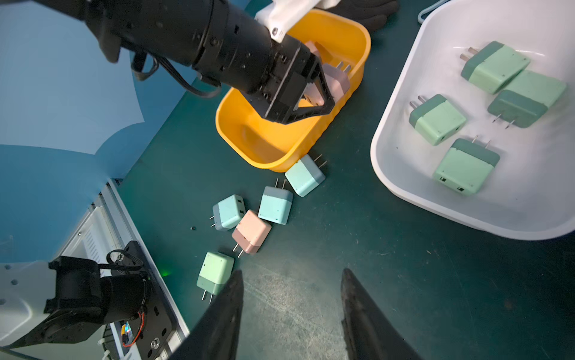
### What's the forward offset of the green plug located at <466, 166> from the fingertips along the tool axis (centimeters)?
13.7cm from the fingertips.

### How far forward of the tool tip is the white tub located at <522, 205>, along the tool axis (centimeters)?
11.0cm from the fingertips.

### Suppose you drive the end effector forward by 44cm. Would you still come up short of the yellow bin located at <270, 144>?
no

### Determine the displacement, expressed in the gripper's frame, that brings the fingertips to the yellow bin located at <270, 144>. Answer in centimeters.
The gripper should go 3.6cm left, 3.2cm down and 28.1cm forward.

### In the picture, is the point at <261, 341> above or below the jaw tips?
The point at <261, 341> appears below the jaw tips in the picture.

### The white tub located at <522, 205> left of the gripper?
no

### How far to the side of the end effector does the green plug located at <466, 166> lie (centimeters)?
It's 18.8cm right.

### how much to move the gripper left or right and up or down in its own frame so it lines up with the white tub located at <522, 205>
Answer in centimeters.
To center the white tub located at <522, 205> on the tool axis, the gripper moves 23.5cm right and 3.4cm down.

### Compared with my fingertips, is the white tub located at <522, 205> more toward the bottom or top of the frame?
The white tub located at <522, 205> is closer to the top edge than the fingertips.

